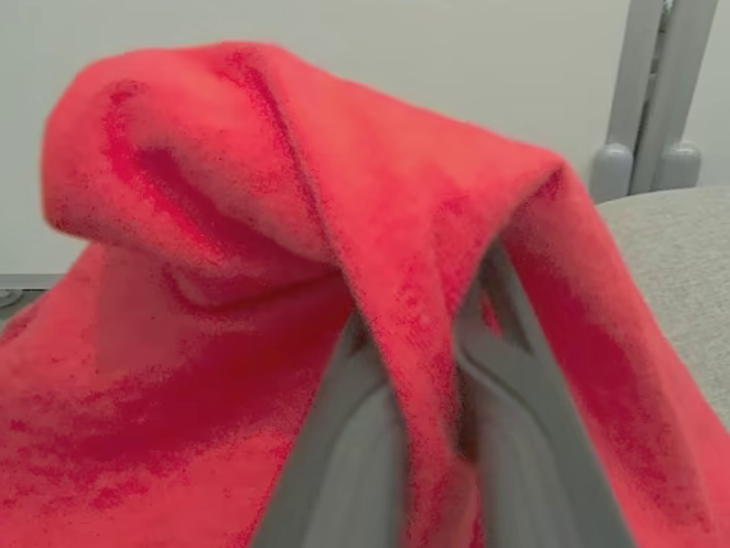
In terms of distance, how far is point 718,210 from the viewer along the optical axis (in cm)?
41.3

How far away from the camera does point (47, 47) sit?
652 millimetres

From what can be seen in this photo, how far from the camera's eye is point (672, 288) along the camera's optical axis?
0.37 meters

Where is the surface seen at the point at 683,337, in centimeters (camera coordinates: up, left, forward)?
(-2.9, -14.7, 34.2)

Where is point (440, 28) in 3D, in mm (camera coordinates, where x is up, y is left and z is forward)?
(215, -66, 634)

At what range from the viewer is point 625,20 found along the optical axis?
2.058 ft

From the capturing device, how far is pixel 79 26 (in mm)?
639

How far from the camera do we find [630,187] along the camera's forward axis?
2.375 feet

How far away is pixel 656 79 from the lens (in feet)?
2.18

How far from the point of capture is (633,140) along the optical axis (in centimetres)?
70.0

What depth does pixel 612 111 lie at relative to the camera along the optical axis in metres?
0.68
